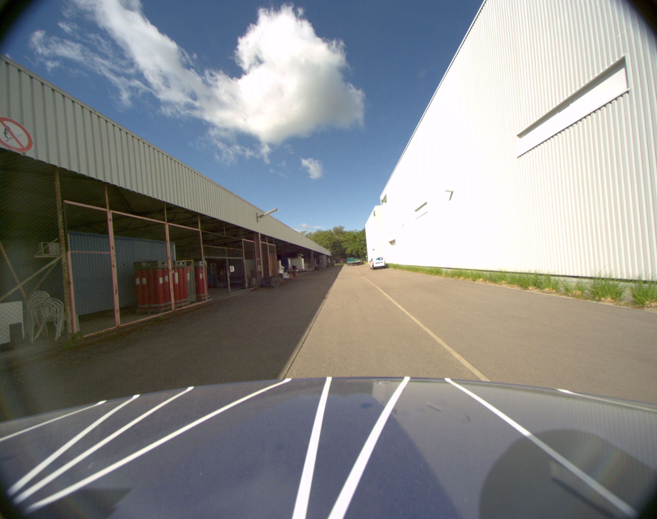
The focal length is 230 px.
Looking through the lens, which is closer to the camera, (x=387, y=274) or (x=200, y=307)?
(x=200, y=307)

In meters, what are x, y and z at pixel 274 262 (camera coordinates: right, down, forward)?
(-4.66, 0.05, 19.60)

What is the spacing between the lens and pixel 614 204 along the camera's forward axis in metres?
7.11

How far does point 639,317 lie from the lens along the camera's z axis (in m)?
4.64

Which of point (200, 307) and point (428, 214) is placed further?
point (428, 214)

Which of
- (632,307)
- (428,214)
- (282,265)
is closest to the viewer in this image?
(632,307)

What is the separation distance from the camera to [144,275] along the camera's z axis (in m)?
7.90

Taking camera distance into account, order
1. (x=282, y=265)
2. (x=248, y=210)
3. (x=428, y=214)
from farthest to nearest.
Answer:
1. (x=282, y=265)
2. (x=428, y=214)
3. (x=248, y=210)

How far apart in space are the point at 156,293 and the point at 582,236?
49.1 ft

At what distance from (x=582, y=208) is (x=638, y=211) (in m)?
1.57

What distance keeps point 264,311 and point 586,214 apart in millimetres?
11724

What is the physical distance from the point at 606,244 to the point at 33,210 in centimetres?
2251

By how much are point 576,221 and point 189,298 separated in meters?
14.9

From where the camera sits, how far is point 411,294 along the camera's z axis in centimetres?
1019

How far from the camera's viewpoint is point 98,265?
756cm

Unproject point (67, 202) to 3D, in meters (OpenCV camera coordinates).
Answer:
(-11.30, -2.56, 9.95)

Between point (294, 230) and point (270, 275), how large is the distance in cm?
1039

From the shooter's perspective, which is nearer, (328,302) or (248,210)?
(328,302)

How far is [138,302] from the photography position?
26.2 feet

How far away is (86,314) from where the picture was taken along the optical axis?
7.15 m

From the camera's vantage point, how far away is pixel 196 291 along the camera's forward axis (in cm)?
1032

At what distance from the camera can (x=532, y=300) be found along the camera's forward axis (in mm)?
6960

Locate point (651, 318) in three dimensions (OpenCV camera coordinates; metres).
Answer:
(6.30, 1.10, 4.52)
